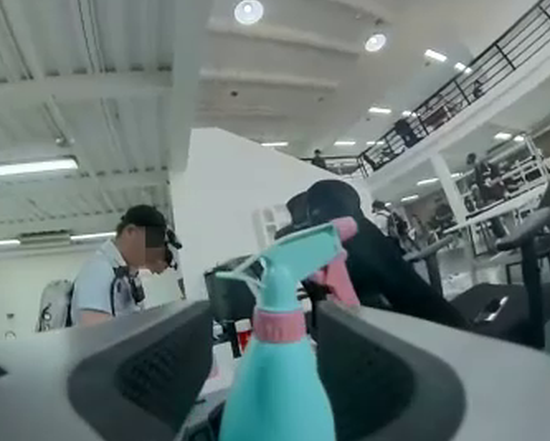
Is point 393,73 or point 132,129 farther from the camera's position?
point 393,73

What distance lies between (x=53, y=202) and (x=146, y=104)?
3.00 meters

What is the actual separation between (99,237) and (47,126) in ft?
10.62

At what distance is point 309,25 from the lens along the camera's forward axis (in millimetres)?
4479

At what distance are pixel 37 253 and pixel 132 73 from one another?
512.2 centimetres

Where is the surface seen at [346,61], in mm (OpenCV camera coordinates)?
(1945, -4142, 5694)

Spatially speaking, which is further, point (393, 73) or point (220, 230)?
point (393, 73)

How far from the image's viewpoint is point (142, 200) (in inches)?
169.48

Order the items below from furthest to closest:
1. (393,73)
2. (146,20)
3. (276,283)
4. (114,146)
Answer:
1. (393,73)
2. (114,146)
3. (146,20)
4. (276,283)

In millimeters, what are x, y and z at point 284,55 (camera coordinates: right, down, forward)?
(269, -3876, 5107)

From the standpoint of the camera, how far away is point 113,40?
4.290ft

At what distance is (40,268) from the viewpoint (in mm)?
4163

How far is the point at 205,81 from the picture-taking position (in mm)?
5074

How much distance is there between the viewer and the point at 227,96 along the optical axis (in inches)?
226.95

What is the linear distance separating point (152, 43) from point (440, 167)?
18.913ft

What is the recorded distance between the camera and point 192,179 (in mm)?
3415

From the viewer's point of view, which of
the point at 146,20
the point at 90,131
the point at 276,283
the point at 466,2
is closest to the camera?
the point at 276,283

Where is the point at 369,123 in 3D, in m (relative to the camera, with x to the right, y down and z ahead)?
(2.668, -2.661, 6.422)

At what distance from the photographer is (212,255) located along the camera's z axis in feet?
10.51

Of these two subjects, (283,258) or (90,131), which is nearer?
(283,258)

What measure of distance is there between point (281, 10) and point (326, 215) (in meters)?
5.32

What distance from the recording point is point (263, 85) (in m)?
5.62

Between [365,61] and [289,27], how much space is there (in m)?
2.38
